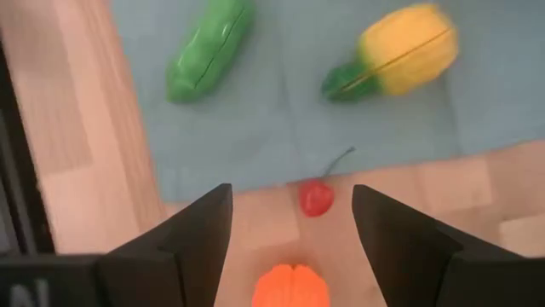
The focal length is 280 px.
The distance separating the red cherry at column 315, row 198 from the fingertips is 3.0 inches.
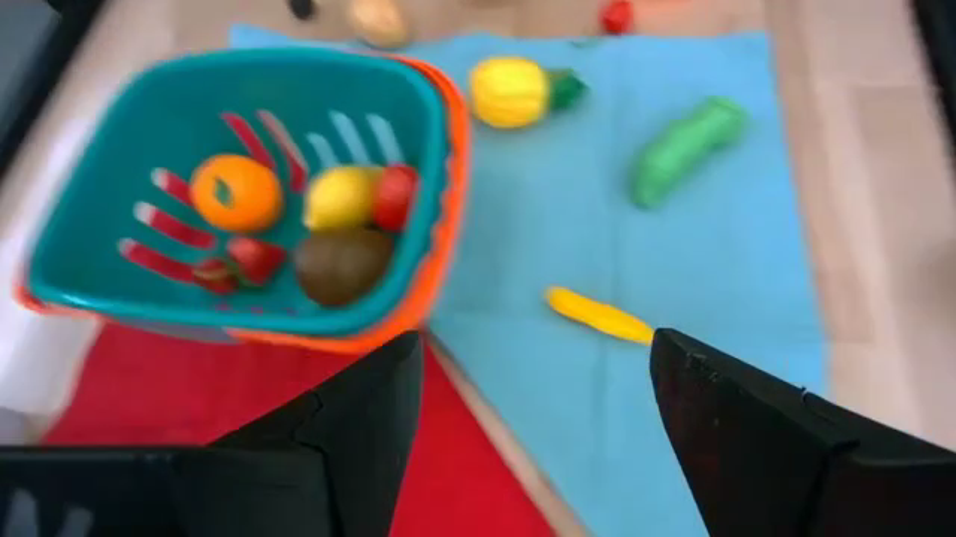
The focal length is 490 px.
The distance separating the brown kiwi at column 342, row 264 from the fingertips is 7.5 inches.
